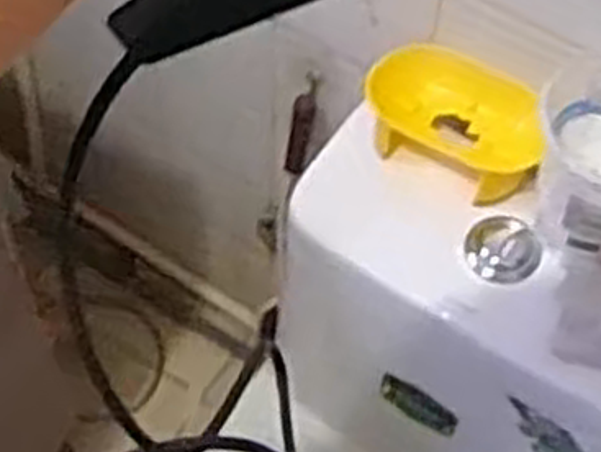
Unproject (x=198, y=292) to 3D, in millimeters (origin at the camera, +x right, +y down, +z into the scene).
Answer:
(-145, 95, 1694)

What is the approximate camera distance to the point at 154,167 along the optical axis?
1.66 metres

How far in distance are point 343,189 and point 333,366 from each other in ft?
0.72

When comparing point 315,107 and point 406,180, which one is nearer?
point 406,180

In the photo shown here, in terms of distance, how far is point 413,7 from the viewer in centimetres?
97.1

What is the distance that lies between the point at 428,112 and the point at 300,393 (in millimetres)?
324

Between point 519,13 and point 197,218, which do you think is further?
point 197,218

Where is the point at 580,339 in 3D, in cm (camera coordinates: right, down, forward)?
(21.0, 8.5, 90.0)

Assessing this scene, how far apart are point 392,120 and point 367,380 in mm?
283

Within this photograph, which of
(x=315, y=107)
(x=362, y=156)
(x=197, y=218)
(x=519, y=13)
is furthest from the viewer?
(x=197, y=218)

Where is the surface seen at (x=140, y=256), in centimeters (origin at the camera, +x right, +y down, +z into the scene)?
(-23.0, 4.3, 169.7)

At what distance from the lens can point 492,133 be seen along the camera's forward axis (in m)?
0.98

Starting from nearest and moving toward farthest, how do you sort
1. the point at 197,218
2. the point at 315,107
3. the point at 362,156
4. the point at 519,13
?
the point at 519,13 < the point at 362,156 < the point at 315,107 < the point at 197,218

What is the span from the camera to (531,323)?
90.6cm

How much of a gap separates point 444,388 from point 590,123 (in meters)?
0.33

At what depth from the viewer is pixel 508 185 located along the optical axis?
38.13 inches

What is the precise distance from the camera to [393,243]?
0.98 metres

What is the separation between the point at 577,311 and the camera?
2.963 feet

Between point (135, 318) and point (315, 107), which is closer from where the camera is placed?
point (315, 107)

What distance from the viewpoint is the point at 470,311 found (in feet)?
2.98

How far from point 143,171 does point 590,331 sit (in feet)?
2.94

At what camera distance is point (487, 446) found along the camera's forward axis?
1105mm

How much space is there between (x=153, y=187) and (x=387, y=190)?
736 millimetres
